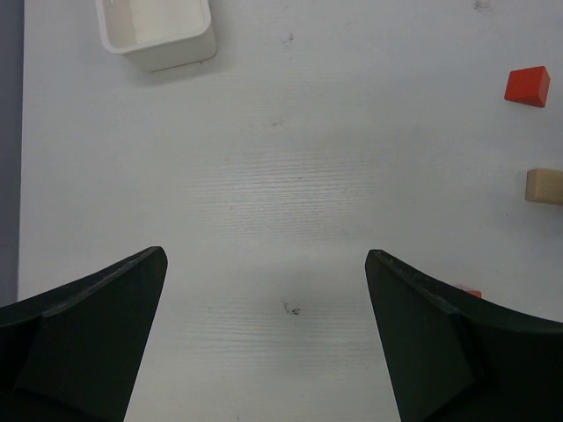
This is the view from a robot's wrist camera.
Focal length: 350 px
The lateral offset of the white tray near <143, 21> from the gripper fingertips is 13.9 cm to the left.
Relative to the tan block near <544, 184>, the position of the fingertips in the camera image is lower.
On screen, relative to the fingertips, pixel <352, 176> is higher.
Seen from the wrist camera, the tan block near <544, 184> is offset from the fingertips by 25.2 cm to the right.
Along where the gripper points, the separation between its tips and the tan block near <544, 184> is 14.4 cm.
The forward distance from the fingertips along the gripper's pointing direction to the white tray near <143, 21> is 30.8 cm.
